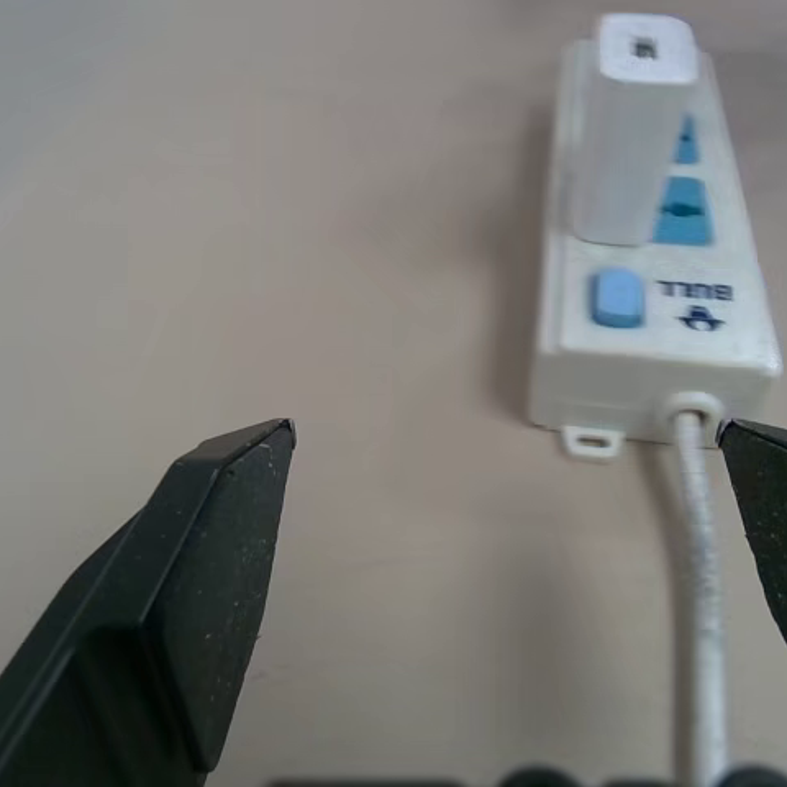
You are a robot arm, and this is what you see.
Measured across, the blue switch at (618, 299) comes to 0.014 meters.
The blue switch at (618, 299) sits 0.163 meters from the camera.
